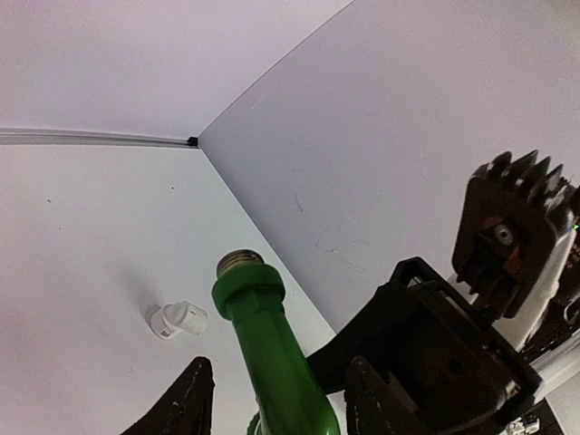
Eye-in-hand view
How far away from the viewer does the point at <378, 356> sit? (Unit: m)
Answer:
Approximately 0.121 m.
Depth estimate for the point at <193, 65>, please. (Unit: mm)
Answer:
Around 520 mm.
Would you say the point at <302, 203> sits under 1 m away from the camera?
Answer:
Yes.
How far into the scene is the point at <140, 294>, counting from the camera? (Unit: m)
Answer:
Roughly 0.357 m.
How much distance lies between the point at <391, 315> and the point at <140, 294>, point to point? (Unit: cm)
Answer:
It's about 33.3 cm.
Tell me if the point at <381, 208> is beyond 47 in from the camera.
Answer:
No.
